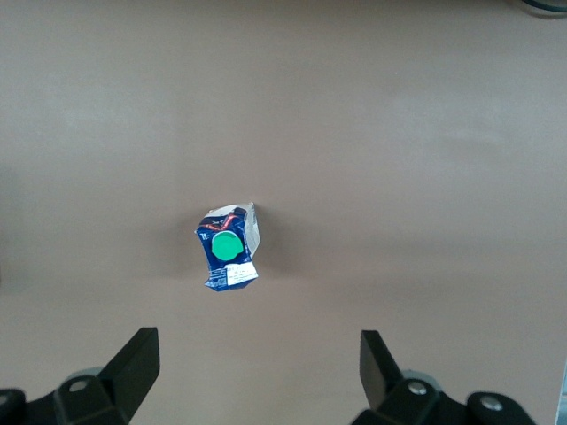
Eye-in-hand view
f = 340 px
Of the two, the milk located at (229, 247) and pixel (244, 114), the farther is pixel (244, 114).
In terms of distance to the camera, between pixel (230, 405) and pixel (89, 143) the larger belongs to pixel (230, 405).
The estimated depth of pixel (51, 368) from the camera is 598 mm.
